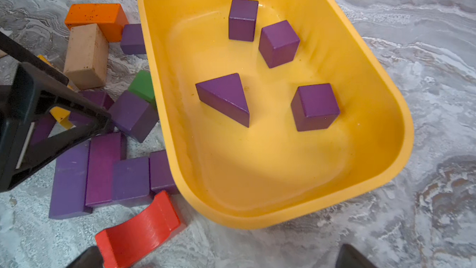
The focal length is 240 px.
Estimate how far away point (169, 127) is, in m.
0.163
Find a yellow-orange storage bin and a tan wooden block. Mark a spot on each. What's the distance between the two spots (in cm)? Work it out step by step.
Yellow-orange storage bin: at (266, 174), depth ~ 20.9 cm
Tan wooden block: at (89, 46), depth ~ 24.9 cm
Difference in the image plane ~ 21.1 cm
Depth difference = 24.9 - 20.9 = 4.0 cm
Distance = sqrt(difference in the image plane**2 + depth difference**2) = sqrt(21.1**2 + 4.0**2) = 21.5 cm
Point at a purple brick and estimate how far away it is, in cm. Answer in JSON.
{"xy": [280, 41], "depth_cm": 23.5}
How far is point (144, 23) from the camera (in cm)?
20.5
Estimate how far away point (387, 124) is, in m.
0.170
